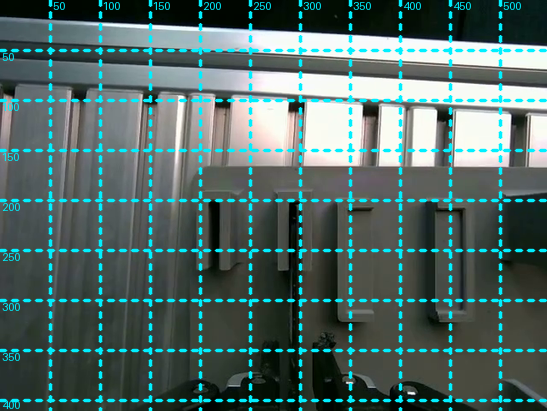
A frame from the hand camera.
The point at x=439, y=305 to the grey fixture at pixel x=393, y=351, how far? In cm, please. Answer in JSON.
{"answer_cm": 3.3}
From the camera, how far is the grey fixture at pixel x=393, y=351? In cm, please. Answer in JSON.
{"answer_cm": 17.2}
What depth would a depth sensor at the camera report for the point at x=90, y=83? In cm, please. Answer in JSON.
{"answer_cm": 18.1}
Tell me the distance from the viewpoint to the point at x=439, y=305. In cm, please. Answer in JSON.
{"answer_cm": 16.2}
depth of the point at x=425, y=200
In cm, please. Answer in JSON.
{"answer_cm": 17.1}
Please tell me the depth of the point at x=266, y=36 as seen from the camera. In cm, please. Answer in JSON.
{"answer_cm": 18.0}
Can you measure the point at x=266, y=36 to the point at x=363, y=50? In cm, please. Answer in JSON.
{"answer_cm": 5.2}
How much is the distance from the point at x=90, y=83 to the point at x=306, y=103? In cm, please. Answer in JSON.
{"answer_cm": 11.7}
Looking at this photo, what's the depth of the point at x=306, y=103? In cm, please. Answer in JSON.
{"answer_cm": 18.1}
